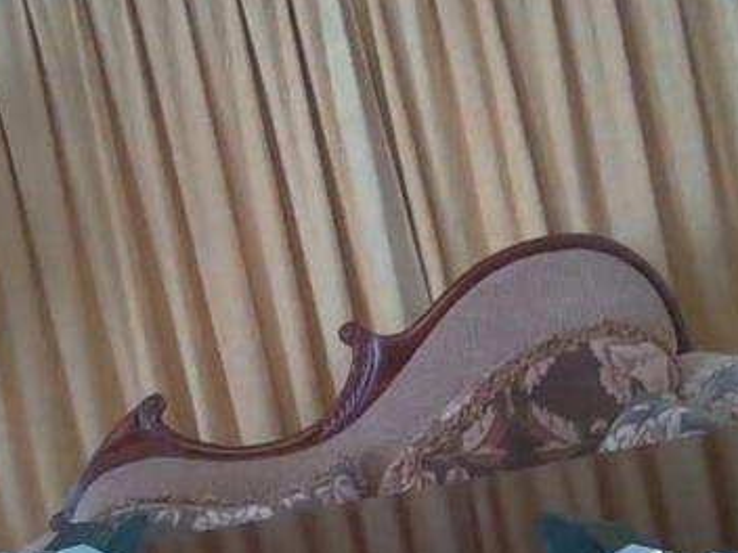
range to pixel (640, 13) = 2690mm
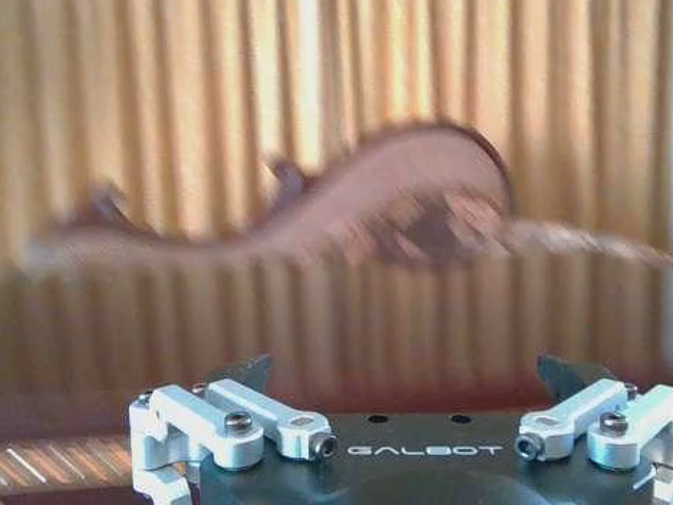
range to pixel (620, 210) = 2525mm
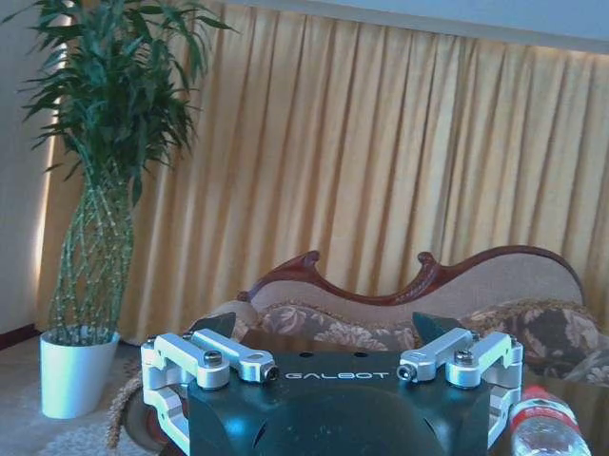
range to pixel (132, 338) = 2431mm
